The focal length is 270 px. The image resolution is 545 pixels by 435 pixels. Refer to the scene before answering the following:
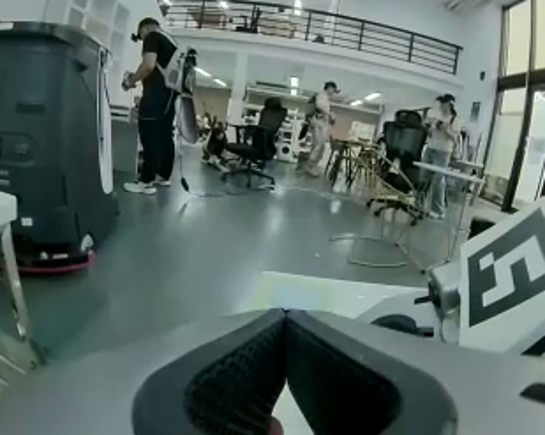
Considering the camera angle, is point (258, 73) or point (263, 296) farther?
point (258, 73)

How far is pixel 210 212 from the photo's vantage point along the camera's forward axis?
204.6 cm

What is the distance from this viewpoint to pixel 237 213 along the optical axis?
212.0 centimetres

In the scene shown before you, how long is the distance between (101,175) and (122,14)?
2.239 metres

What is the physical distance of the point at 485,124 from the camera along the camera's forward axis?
13.778ft

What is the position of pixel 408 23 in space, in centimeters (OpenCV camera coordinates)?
(288.4, -403.0, 433.7)

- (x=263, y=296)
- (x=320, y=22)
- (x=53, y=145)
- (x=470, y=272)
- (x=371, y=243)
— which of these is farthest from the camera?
(x=320, y=22)

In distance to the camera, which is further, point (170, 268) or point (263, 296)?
point (170, 268)

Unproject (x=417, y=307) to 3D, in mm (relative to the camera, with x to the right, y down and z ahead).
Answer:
(104, 68, 178)

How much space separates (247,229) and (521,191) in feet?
15.766

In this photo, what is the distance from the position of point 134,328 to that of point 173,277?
1.148 feet

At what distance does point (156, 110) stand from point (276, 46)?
3.793 meters

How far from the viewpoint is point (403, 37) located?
4.411 meters

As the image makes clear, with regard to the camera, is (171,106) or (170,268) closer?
(170,268)

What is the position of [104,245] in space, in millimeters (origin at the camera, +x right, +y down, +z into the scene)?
(-871, 164, 1273)

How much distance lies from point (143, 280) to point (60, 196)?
493 millimetres

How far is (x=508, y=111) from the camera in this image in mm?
3775

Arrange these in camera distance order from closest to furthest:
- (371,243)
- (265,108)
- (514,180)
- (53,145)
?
(53,145)
(371,243)
(265,108)
(514,180)

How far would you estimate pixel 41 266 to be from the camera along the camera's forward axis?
895 mm

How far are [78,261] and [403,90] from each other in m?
5.997

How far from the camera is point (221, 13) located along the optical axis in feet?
14.985

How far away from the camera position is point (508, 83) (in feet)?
11.890

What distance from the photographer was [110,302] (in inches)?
36.99
